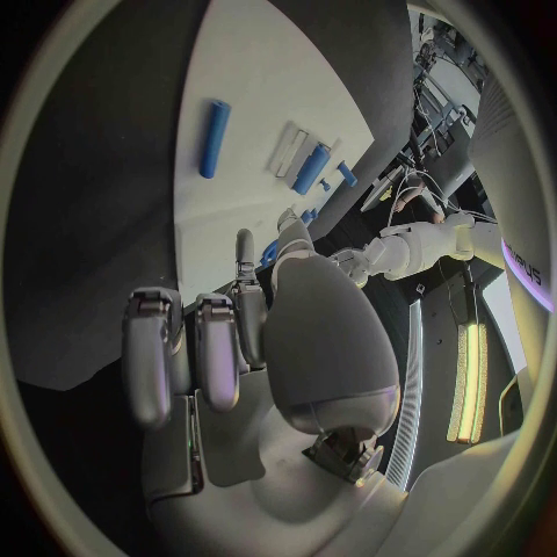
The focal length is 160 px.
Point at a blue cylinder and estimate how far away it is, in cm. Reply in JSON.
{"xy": [319, 157], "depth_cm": 16.5}
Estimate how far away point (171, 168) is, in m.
0.099
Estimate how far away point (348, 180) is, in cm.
25.4
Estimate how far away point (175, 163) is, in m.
0.095
